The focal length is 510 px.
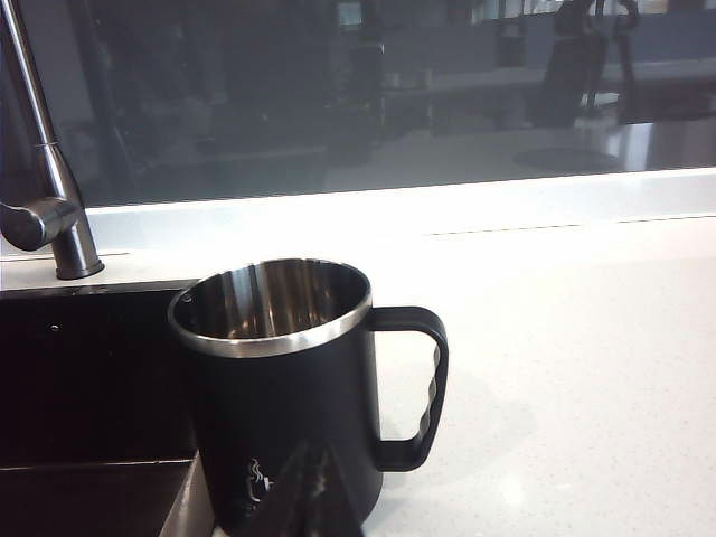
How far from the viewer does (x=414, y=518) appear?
0.786ft

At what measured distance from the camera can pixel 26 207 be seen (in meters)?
0.49

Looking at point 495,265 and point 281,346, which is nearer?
point 281,346

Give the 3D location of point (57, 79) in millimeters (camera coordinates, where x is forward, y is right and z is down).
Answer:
(565, -339, -207)

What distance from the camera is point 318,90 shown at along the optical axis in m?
0.57

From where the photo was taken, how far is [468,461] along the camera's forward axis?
0.27 meters

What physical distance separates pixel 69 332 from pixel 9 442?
10.4 cm

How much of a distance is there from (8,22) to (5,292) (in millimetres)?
260

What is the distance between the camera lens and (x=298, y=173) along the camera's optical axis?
0.61 metres

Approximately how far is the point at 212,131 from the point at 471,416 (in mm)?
446

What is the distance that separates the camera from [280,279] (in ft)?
0.83

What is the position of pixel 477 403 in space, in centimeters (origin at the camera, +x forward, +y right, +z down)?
(31.6, 7.0, 8.5)

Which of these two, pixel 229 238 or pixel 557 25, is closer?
pixel 557 25

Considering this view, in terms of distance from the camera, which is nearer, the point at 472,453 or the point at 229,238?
the point at 472,453

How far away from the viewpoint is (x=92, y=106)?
1.892 ft

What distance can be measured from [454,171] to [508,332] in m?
0.27

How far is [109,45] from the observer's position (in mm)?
553
